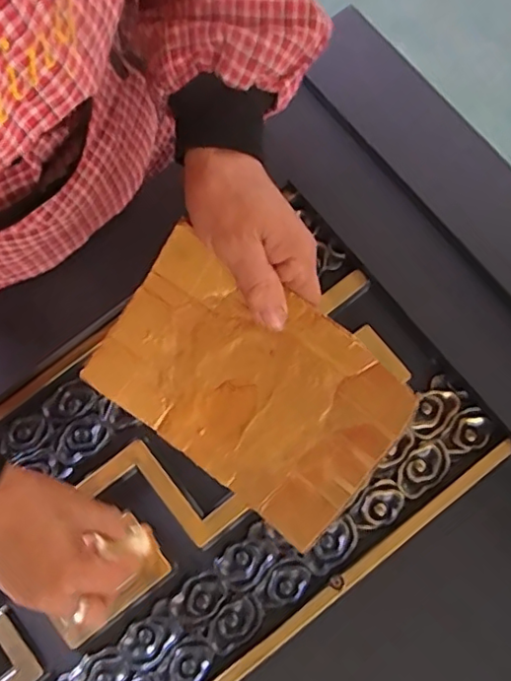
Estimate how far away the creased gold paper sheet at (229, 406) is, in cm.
33.4
